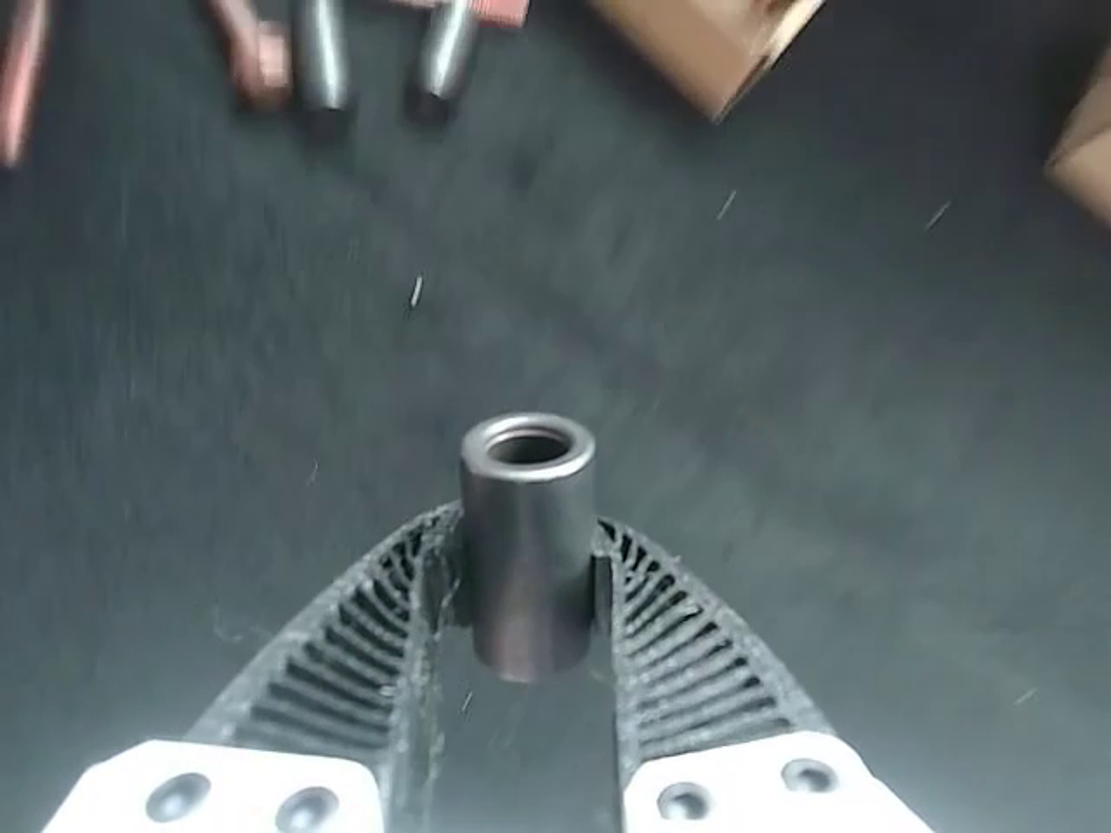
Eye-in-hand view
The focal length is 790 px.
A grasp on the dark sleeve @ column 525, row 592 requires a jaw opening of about 2.4 centimeters.
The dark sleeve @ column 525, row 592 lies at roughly 11.9 centimeters from the camera.
